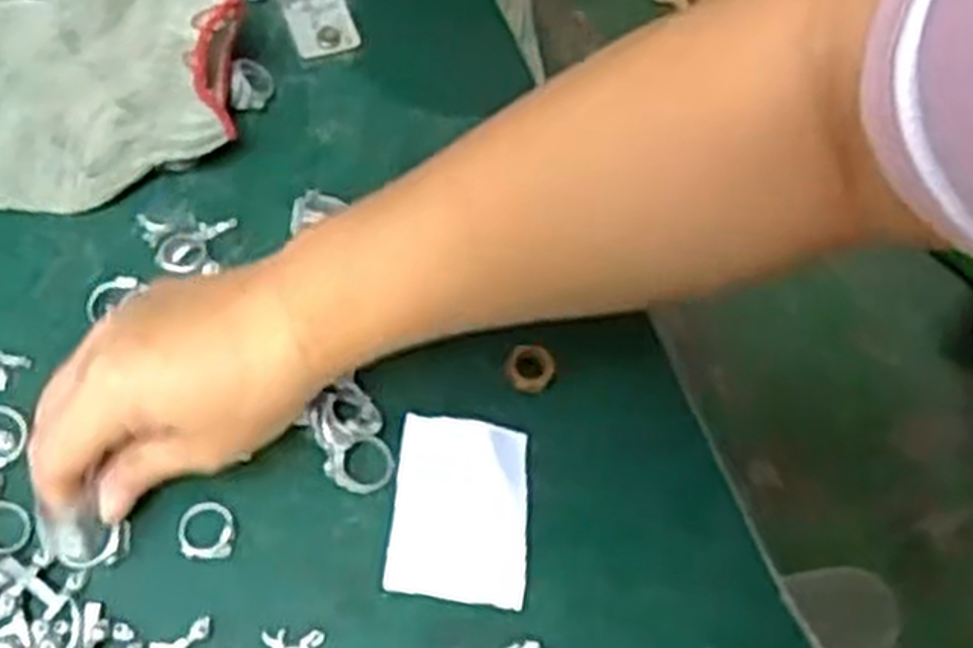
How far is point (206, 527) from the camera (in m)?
0.457
